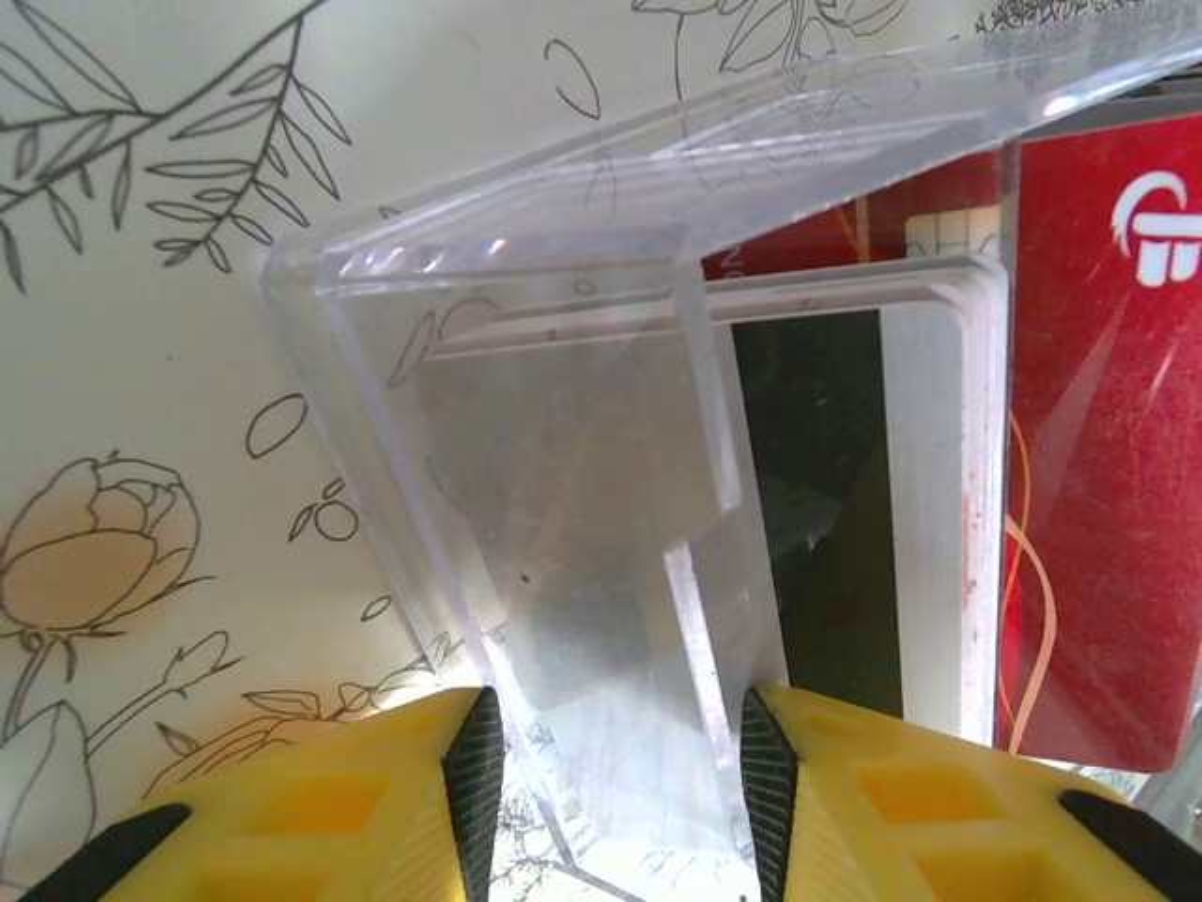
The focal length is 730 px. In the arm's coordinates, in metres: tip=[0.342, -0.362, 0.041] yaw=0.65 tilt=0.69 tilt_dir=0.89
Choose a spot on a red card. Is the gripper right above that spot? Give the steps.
Red card: pixel (1109, 470)
Going straight down, the gripper lands at: (609, 710)
Offset right in the picture ~ 0.046 m
Offset up in the picture ~ 0.033 m
Picture right, in the arm's axes = (cos(yaw), sin(yaw)) = (cos(0.65), sin(0.65)) = (0.796, 0.605)
Picture up, in the arm's axes = (-sin(yaw), cos(yaw)) = (-0.605, 0.796)
Move = offset right * picture right + offset up * picture up = 0.046 * (0.796, 0.605) + 0.033 * (-0.605, 0.796) = (0.017, 0.054) m
Target = tip + move = (0.342, -0.362) + (0.017, 0.054) = (0.359, -0.308) m
Length of the move = sqrt(0.017**2 + 0.054**2) = 0.057 m
Lined up (within 0.02 m)? 0.057 >= 0.02, so no
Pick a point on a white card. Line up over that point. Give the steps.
White card: pixel (930, 510)
Going straight down, the gripper lands at: (609, 710)
Offset right in the picture ~ 0.017 m
Offset up in the picture ~ 0.034 m
Picture right, in the arm's axes = (cos(yaw), sin(yaw)) = (cos(0.65), sin(0.65)) = (0.796, 0.605)
Picture up, in the arm's axes = (-sin(yaw), cos(yaw)) = (-0.605, 0.796)
Move = offset right * picture right + offset up * picture up = 0.017 * (0.796, 0.605) + 0.034 * (-0.605, 0.796) = (-0.007, 0.037) m
Target = tip + move = (0.342, -0.362) + (-0.007, 0.037) = (0.335, -0.325) m
Length of the move = sqrt((-0.007)**2 + 0.037**2) = 0.038 m
Lined up already (within 0.02 m)? 0.038 >= 0.02, so no
